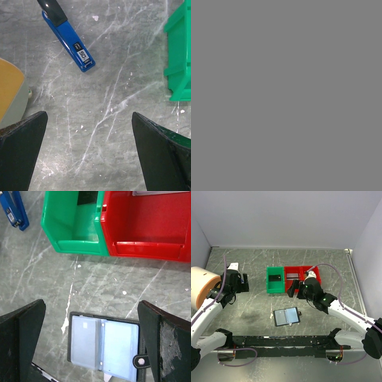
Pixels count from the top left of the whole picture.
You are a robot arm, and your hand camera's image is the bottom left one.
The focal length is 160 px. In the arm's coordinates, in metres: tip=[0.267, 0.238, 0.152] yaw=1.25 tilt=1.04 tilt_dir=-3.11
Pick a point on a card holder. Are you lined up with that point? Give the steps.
Card holder: pixel (104, 345)
Spot straight below the gripper: (136, 298)
Error right in the image: about -0.056 m
Error up in the image: about -0.086 m
Image right, in the arm's axes = (cos(yaw), sin(yaw)) = (cos(1.25), sin(1.25)) = (0.315, 0.949)
Image up, in the arm's axes = (-sin(yaw), cos(yaw)) = (-0.949, 0.315)
Move = error right * image right + error up * image up = -0.056 * (0.315, 0.949) + (-0.086) * (-0.949, 0.315) = (0.064, -0.080) m
Target = tip + move = (0.267, 0.238) + (0.064, -0.080) = (0.331, 0.158) m
Length of the move = sqrt(0.064^2 + (-0.080)^2) = 0.102 m
Lined up (within 0.02 m)? 0.102 >= 0.02, so no
